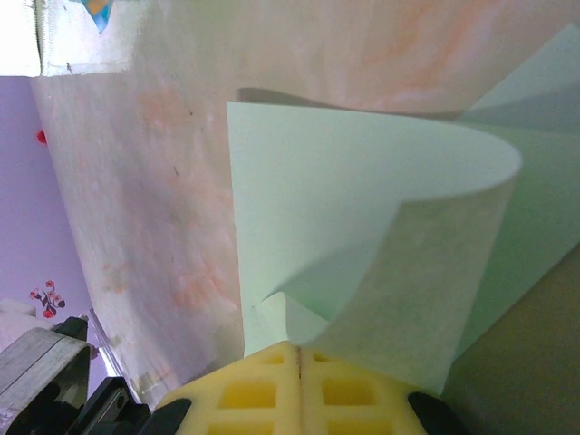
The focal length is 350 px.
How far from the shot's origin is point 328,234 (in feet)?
0.25

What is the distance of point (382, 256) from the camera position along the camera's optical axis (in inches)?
2.63

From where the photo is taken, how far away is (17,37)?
12.01 inches

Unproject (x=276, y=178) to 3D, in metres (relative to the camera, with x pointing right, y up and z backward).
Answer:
(-0.004, 0.010, -0.086)

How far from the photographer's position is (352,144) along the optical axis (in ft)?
0.22

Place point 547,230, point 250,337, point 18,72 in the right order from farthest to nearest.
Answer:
point 18,72
point 250,337
point 547,230

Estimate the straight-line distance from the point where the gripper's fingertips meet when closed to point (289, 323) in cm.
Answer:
0.9

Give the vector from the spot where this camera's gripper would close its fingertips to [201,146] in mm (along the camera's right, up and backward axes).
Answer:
(-32, 60, -24)

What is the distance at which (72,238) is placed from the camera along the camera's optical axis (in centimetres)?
60.8

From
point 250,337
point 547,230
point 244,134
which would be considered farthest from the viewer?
point 250,337

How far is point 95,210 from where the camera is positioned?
314 mm

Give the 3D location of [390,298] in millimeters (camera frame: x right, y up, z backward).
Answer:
(19, -16, -68)

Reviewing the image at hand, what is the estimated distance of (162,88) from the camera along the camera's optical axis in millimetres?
129

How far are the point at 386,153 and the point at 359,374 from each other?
0.144ft

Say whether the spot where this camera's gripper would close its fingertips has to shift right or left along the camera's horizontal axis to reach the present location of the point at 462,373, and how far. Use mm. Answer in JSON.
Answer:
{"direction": "right", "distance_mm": 28}

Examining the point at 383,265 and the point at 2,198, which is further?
the point at 2,198

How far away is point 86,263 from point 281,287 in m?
0.49

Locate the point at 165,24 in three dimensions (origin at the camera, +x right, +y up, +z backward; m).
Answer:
(-0.042, 0.063, -0.115)

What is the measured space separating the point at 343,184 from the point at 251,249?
44 millimetres

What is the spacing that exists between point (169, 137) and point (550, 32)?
4.90 inches

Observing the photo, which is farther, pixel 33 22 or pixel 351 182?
pixel 33 22

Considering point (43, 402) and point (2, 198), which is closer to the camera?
point (43, 402)

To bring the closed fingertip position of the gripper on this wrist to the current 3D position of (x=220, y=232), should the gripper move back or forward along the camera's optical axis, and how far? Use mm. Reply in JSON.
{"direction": "forward", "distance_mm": 29}

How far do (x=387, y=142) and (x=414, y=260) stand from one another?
21 millimetres

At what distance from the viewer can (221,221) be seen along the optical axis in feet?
0.39

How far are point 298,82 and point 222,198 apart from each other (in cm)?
5.2

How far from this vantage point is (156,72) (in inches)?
5.12
